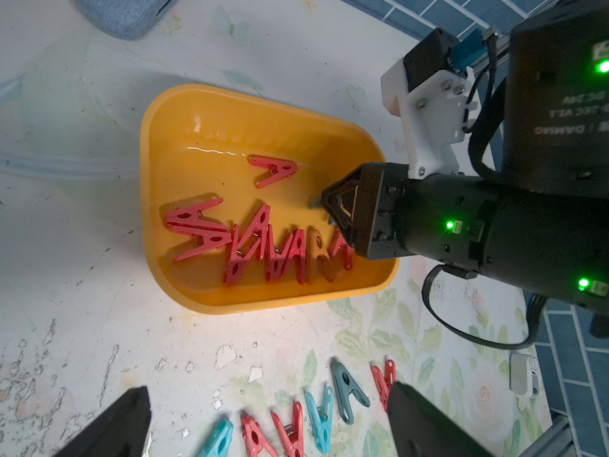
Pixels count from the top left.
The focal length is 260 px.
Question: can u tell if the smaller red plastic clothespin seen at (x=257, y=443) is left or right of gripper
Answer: Left

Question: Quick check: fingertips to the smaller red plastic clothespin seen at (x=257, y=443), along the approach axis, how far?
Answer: About 6.7 centimeters

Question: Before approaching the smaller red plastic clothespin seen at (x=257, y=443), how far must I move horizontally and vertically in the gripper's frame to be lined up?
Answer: 1.0 centimeters left; 16.5 centimeters down

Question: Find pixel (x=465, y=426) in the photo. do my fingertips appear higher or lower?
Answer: Higher

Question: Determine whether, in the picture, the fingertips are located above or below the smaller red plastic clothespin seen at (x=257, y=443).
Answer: Above

